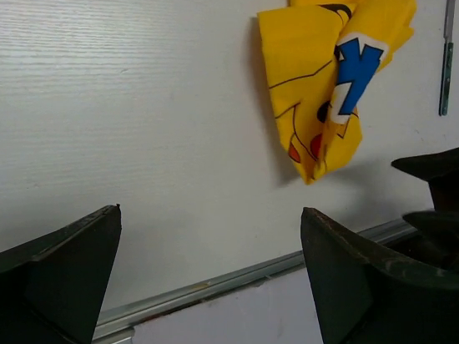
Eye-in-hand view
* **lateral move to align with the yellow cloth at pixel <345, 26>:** right by 5.1 in
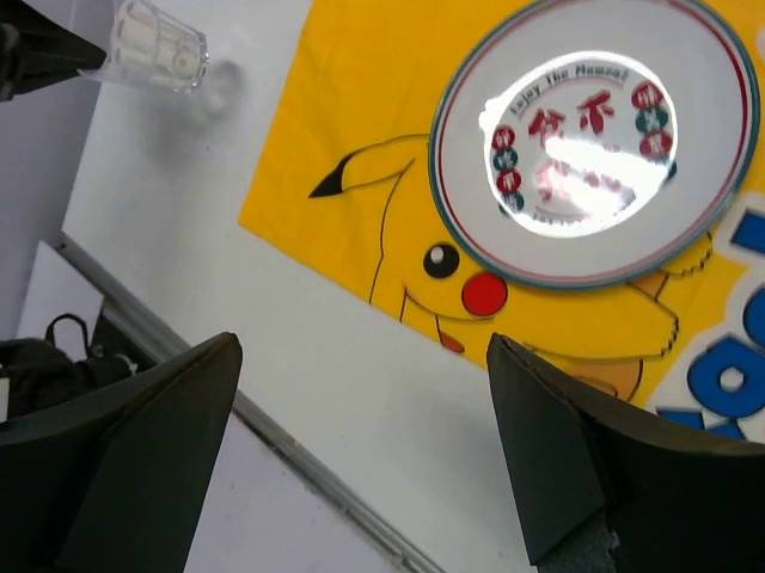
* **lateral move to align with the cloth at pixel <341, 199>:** left by 1.3 in
